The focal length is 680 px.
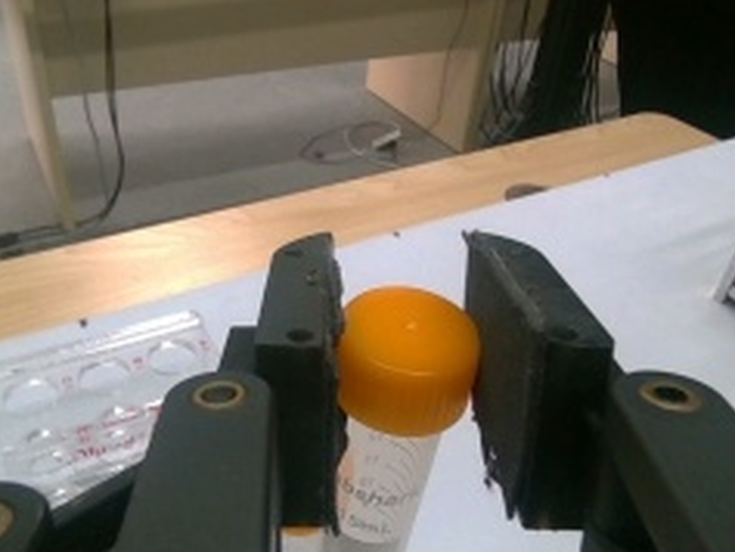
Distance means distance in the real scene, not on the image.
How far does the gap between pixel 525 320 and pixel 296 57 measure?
5.310 ft

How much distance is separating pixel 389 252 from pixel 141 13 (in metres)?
1.193

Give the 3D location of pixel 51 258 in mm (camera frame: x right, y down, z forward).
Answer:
(-203, -11, 421)

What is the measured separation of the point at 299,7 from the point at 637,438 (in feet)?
5.271

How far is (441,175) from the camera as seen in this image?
21.90 inches

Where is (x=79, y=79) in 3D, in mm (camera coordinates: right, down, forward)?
(-610, -416, 1391)

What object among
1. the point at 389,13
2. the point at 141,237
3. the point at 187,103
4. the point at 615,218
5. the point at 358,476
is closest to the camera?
the point at 358,476

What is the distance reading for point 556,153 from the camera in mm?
605

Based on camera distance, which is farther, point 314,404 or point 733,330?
point 733,330

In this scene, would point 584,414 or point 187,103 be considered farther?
point 187,103

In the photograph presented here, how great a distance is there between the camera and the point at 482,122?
196.1 cm

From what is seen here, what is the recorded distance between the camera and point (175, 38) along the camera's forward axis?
144.0 centimetres

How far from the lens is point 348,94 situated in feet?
7.863

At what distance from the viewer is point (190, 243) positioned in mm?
447

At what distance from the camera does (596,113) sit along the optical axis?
162.4 centimetres

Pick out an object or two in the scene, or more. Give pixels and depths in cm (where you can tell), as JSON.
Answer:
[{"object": "orange-capped tube", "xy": [404, 376], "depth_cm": 9.3}, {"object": "clear rack", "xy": [91, 392]}]

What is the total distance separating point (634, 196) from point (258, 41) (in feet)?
3.982

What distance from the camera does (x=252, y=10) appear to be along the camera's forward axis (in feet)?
4.876
